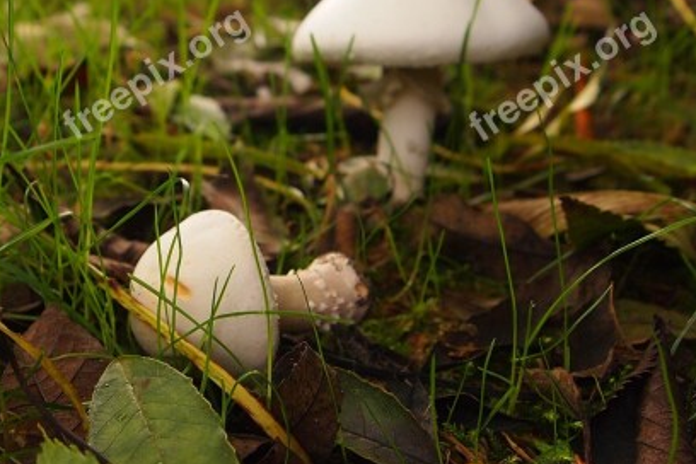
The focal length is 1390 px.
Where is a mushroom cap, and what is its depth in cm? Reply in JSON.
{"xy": [422, 17], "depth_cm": 40.1}
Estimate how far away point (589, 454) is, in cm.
32.8
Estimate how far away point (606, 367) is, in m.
0.342
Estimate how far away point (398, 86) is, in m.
0.439
